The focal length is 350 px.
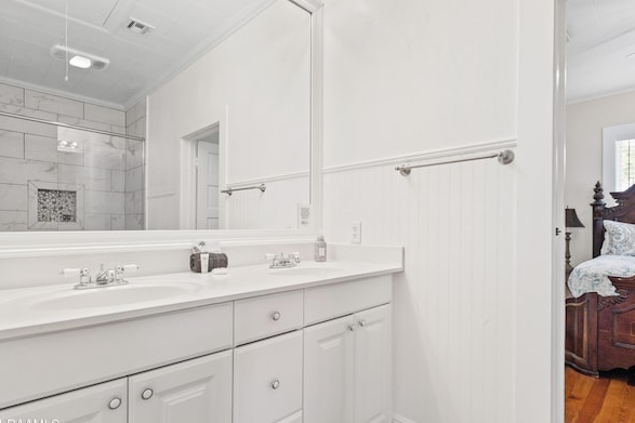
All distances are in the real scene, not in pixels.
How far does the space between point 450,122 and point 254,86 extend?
3.62ft

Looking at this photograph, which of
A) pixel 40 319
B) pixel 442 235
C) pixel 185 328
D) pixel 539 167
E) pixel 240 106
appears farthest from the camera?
pixel 240 106

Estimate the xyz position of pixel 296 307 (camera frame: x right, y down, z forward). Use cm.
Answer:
(-8, 36, 131)

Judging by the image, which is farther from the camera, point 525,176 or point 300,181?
point 300,181

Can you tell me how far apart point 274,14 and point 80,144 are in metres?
1.33

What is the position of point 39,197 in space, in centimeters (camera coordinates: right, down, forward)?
(-102, -5, 127)

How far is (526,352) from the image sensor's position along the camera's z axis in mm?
1355

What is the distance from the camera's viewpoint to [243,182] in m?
1.96

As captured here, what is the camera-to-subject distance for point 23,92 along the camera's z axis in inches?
49.2

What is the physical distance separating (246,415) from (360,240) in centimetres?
107

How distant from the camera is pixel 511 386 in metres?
1.40

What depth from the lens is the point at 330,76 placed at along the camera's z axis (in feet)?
7.07

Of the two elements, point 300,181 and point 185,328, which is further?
point 300,181

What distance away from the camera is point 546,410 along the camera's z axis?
130cm

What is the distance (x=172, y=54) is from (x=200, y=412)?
151 cm

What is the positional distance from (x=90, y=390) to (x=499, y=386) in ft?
4.69

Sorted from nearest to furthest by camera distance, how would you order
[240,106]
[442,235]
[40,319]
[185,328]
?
[40,319], [185,328], [442,235], [240,106]

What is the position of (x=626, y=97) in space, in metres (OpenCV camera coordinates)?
(3.49, -1.28, 4.10)

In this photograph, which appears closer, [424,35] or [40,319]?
[40,319]

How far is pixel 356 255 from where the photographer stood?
195 centimetres

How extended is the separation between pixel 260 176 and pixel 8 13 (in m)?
1.23

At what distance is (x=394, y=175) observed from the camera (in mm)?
1796

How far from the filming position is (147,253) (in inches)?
57.8
